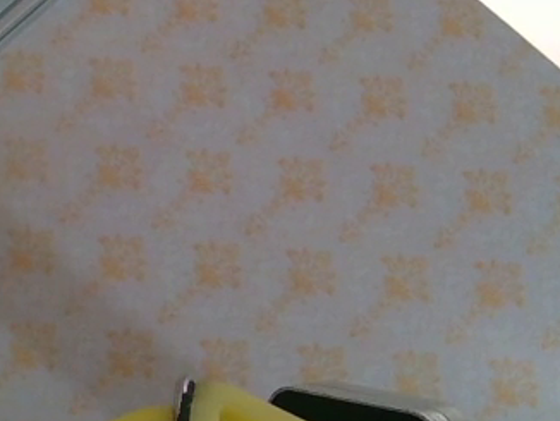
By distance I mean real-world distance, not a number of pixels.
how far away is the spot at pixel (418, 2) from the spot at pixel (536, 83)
approx 15.0 centimetres
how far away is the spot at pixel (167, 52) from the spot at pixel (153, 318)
approx 27.7 centimetres
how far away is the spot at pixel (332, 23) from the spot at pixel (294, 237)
approx 23.6 centimetres
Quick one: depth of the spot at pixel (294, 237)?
I'd say 69.6 centimetres.
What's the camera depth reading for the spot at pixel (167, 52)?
Around 70.1 centimetres.
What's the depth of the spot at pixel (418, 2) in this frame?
Around 75.0 centimetres.
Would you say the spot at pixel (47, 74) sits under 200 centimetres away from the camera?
Yes
